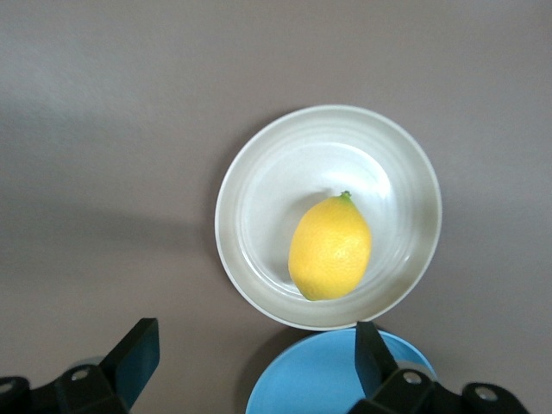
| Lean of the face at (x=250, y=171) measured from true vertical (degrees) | 61 |
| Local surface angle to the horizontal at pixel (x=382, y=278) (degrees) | 24 |
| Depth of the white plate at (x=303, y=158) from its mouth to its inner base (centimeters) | 2.1 |
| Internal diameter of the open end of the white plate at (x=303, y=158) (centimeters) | 19.0 |
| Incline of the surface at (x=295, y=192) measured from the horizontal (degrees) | 2 |
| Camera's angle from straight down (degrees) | 11 |
